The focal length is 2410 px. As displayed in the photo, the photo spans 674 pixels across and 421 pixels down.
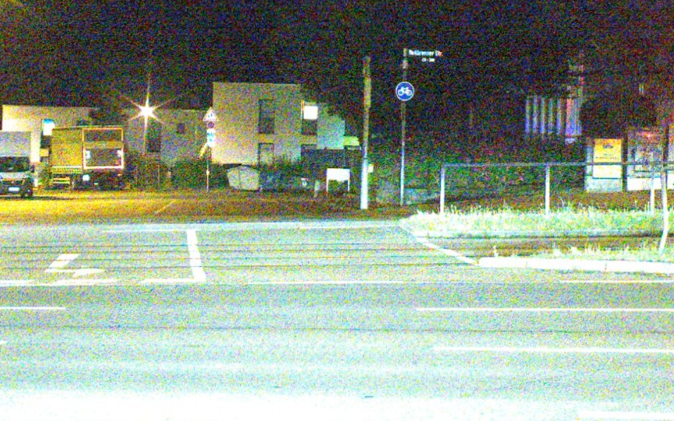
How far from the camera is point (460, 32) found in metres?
58.2

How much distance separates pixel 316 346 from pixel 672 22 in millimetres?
36215

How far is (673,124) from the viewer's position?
6140cm

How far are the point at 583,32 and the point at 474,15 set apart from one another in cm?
465

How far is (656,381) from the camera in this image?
15.3m

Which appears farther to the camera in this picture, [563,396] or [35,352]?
[35,352]

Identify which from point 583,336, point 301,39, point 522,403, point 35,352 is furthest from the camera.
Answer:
point 301,39

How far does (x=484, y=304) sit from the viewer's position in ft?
68.0

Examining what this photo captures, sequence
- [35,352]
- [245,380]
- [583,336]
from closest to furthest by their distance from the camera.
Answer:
[245,380] < [35,352] < [583,336]

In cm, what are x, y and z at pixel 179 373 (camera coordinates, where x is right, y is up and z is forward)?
(-100, -104, 1544)

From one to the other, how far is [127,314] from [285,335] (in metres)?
2.26

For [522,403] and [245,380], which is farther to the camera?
[245,380]

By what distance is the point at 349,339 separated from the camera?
58.8 feet

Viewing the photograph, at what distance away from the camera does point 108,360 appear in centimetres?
1623

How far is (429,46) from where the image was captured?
193ft

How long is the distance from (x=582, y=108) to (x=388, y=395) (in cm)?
5103

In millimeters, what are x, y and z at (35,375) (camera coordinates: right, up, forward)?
(-1891, -1029, 15160)

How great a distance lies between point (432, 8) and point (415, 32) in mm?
1012

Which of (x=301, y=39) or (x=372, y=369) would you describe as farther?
(x=301, y=39)

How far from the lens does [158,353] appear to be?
16.8m

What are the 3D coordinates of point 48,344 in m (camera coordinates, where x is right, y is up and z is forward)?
(-2.05, -0.95, 17.16)

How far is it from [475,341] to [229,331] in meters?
2.00

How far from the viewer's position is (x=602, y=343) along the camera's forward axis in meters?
17.8
